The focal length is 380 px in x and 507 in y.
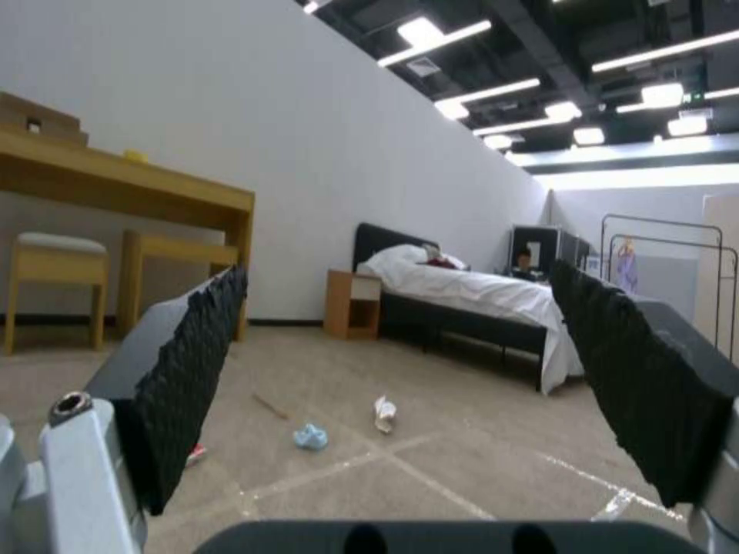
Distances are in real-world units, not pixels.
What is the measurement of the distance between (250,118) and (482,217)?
3548 mm

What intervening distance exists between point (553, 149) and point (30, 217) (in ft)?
28.68

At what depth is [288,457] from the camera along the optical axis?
1184 millimetres

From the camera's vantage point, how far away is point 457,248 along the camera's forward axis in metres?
5.01

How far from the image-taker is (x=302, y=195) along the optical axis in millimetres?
3329

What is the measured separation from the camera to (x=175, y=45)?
2.56 meters

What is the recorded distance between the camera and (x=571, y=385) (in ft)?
9.06

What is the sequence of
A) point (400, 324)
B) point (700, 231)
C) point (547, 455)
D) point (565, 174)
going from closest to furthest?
point (547, 455), point (400, 324), point (700, 231), point (565, 174)

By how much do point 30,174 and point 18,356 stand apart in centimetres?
80.1

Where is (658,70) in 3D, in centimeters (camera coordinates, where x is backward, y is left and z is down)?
(-607.0, -468.3, -249.9)

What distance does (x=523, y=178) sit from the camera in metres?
6.18

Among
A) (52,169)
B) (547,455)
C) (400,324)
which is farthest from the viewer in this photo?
(400,324)

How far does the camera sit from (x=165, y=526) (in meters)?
0.83

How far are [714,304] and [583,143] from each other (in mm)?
3901

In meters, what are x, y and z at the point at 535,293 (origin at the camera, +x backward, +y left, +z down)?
(-2.548, -1.122, 0.094)

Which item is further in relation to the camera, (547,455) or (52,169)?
(52,169)

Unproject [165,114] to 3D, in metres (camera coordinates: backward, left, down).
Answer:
(-2.540, 1.398, -0.824)

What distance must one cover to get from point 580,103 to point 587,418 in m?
6.21

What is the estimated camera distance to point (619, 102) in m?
6.57

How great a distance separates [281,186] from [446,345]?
1863 mm

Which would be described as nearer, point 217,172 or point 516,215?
point 217,172

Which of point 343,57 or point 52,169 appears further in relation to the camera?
point 343,57

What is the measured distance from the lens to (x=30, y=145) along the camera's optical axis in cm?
177.8
